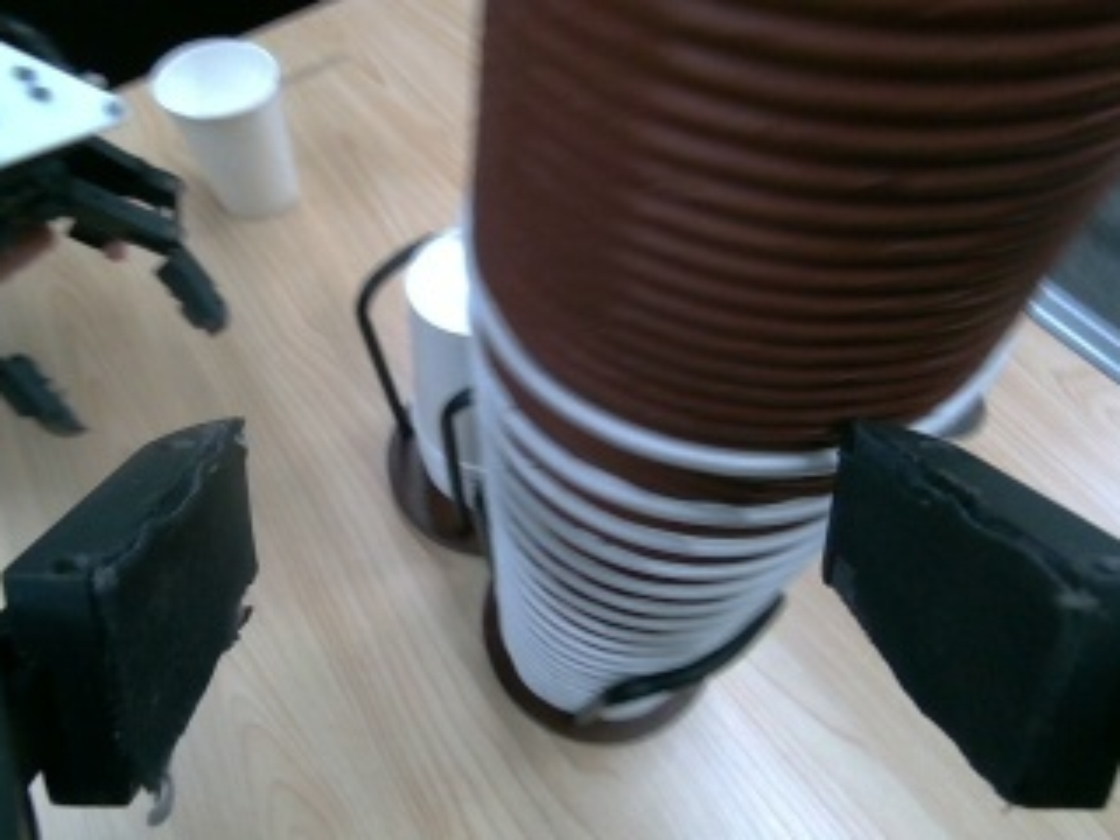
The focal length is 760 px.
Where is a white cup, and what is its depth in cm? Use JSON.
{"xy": [215, 78], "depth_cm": 46.7}
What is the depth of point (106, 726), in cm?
6.6
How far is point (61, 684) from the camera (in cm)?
6.4
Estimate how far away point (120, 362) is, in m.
0.464
